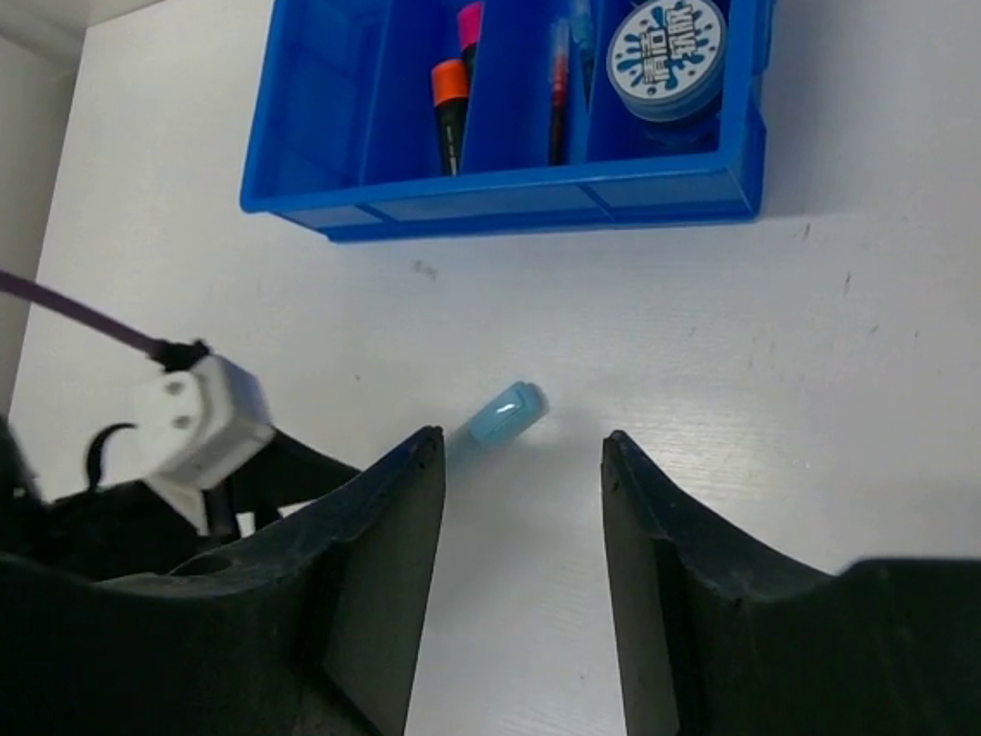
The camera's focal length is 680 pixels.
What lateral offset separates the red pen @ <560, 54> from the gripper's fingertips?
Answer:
Around 1.2 centimeters right.
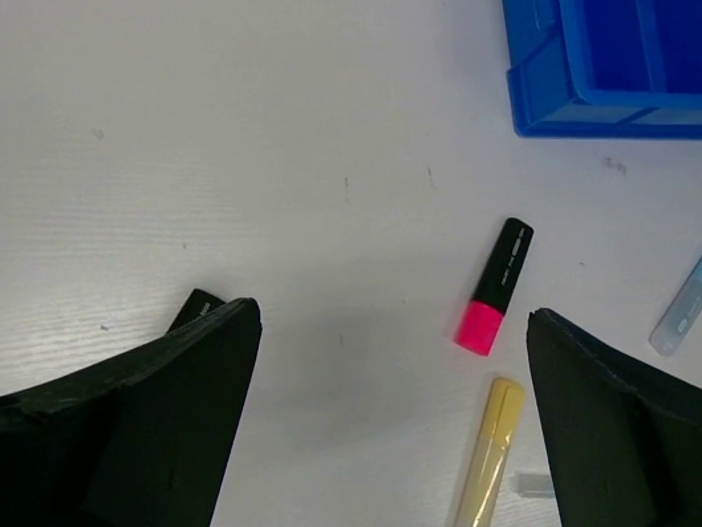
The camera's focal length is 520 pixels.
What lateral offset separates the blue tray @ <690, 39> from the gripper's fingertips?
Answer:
Around 24.4 centimeters right.
